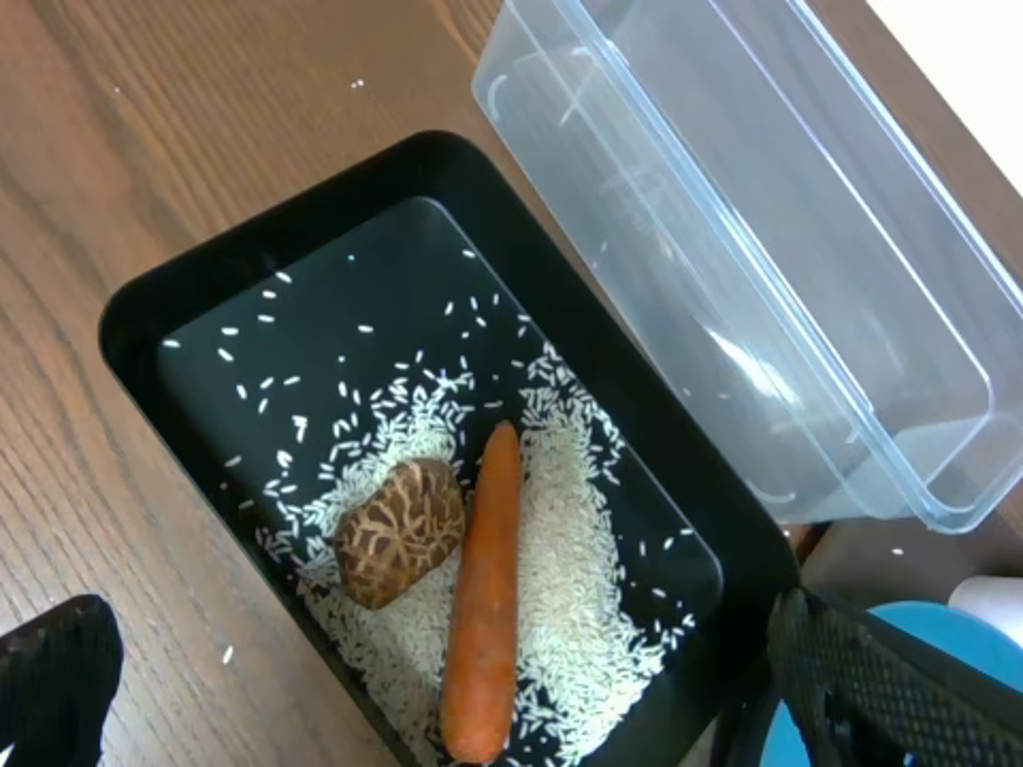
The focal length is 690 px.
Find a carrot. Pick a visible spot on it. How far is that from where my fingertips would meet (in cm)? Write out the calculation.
Where the fingertips would meet: pixel (440, 629), depth ≈ 9.5 cm
Carrot: pixel (482, 631), depth ≈ 26.9 cm
Forward = object depth - fingertip depth = 26.9 - 9.5 = 17.4 cm
Right of the fingertips ≈ 1.4 cm
Down from the fingertips ≈ 6.2 cm
Straight-line distance = √(forward² + right² + down²) = √(17.4² + 1.4² + 6.2²) = 18.5 cm
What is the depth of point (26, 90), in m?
0.306
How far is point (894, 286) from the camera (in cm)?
36.0
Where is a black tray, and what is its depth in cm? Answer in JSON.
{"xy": [416, 205], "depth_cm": 34.6}
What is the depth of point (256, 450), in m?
0.288
